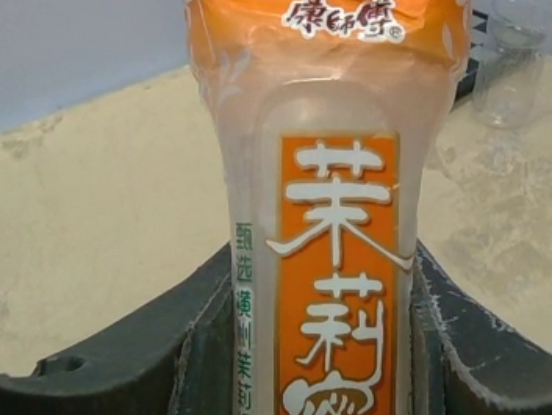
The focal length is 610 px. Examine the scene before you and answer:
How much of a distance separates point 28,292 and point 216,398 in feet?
1.40

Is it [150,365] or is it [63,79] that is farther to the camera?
[63,79]

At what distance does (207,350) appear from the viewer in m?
0.09

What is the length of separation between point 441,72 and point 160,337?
6.2 cm

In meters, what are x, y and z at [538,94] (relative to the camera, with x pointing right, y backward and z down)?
(0.306, -0.670, -0.131)

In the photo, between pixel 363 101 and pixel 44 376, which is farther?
pixel 363 101

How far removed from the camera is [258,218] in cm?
10.2

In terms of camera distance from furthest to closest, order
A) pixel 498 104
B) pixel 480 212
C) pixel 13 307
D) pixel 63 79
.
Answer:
pixel 63 79, pixel 498 104, pixel 480 212, pixel 13 307

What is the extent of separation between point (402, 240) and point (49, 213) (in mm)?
503

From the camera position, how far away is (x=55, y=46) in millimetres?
680

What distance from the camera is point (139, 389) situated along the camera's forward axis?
0.223 feet

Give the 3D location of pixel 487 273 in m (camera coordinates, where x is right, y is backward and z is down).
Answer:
(0.168, -0.473, 0.053)

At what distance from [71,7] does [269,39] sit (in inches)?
25.02

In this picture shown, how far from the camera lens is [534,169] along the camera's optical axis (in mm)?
566

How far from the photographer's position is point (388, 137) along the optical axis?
9.9 centimetres

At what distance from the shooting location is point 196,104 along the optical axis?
0.68 meters

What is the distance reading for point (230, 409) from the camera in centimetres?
10.9

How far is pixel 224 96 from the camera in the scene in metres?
0.10

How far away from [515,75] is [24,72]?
514mm

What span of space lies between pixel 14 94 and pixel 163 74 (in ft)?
0.52

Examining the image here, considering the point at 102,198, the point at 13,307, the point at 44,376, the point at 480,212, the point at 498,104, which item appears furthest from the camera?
the point at 498,104

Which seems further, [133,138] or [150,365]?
[133,138]

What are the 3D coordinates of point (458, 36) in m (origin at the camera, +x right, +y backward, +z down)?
(0.033, -0.104, -0.031)
